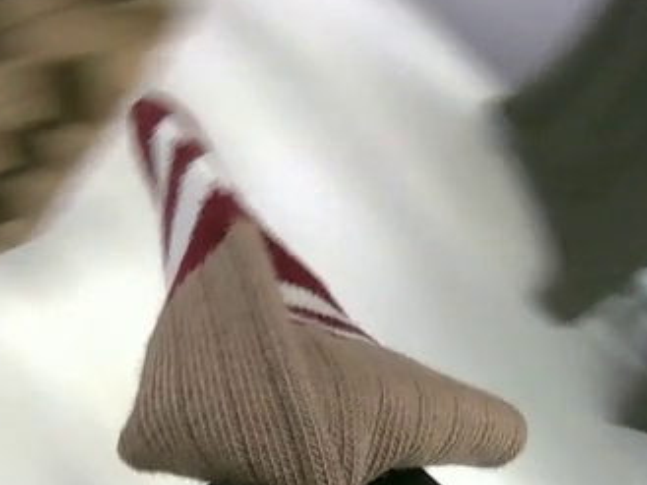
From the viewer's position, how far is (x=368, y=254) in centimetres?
53.7

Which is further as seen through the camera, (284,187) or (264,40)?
(264,40)

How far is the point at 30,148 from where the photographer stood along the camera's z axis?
0.988ft

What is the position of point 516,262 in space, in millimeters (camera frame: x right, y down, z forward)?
(146, 15, 583)

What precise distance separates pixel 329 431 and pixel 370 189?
19.59 inches

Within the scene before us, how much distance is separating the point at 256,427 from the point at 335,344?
15 millimetres

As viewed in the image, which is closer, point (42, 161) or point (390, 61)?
point (42, 161)

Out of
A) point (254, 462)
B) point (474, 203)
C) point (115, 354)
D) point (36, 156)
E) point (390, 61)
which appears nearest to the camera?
point (254, 462)

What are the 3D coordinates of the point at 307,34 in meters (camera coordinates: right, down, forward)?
(-0.013, -0.178, 0.676)

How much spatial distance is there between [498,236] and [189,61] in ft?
0.895

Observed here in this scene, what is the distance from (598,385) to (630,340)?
0.050 meters

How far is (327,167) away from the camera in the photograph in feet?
1.895

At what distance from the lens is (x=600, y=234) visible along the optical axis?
1.741ft

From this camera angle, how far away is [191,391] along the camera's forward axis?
0.092 m

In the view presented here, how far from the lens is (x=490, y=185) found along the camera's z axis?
0.630m

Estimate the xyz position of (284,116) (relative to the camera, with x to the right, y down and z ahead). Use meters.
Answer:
(-0.030, -0.095, 0.598)

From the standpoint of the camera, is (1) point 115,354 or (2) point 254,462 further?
(1) point 115,354

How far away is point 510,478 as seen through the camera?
46.0 centimetres

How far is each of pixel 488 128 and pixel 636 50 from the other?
0.189 m

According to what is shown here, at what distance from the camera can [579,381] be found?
0.529m

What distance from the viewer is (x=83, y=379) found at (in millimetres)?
409

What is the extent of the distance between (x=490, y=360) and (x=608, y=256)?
10.6 cm

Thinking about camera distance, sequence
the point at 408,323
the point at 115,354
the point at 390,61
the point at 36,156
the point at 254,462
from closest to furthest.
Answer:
the point at 254,462 → the point at 36,156 → the point at 115,354 → the point at 408,323 → the point at 390,61
